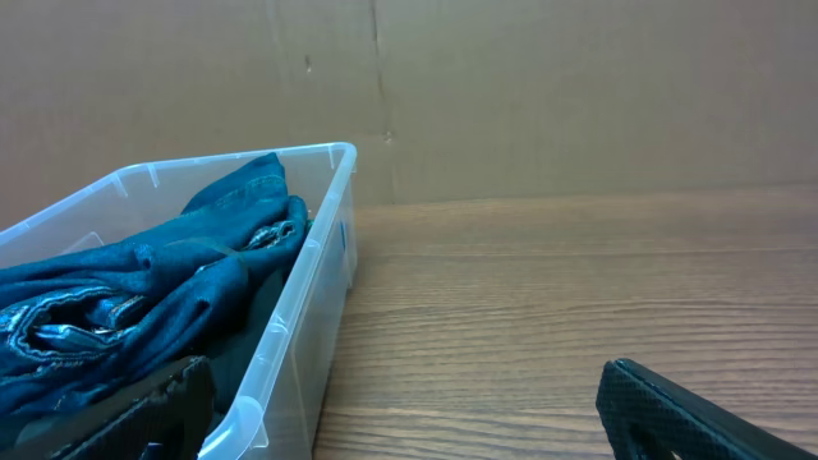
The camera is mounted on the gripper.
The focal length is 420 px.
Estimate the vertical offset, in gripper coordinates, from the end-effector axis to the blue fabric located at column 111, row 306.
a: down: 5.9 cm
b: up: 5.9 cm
a
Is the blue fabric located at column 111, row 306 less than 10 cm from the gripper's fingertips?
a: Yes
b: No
b
